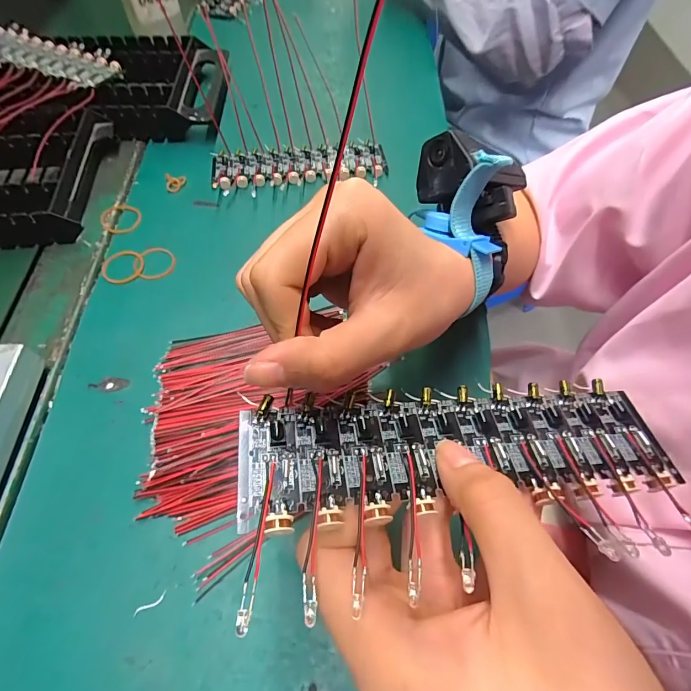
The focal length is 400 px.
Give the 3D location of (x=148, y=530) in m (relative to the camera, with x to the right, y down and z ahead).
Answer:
(-0.112, 0.105, 0.226)

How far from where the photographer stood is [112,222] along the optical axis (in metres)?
0.341

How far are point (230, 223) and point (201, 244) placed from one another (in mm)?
33

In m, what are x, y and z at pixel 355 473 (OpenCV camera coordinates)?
(0.003, 0.044, 0.136)

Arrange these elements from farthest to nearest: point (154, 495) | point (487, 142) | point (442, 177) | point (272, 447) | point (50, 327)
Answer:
1. point (487, 142)
2. point (50, 327)
3. point (154, 495)
4. point (442, 177)
5. point (272, 447)

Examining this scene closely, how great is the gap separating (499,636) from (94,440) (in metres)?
0.253

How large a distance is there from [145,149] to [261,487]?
0.396m

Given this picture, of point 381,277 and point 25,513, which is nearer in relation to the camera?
point 381,277

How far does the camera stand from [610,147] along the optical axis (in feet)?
0.842

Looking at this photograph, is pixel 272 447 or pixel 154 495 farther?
pixel 154 495

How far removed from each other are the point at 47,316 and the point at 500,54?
56.0 centimetres

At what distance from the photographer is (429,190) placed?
0.198m

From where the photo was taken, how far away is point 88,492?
0.237 metres

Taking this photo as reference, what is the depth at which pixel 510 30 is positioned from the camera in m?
0.460

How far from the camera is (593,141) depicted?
10.29 inches

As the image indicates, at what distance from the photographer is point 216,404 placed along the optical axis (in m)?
0.248

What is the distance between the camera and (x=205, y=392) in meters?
0.253

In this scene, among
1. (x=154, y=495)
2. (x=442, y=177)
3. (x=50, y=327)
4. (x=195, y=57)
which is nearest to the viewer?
(x=442, y=177)

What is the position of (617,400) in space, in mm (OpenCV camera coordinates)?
(119, 24, 173)

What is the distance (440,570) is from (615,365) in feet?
0.509

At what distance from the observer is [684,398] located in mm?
190

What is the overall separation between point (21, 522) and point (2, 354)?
10.1cm

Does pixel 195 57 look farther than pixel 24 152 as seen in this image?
Yes
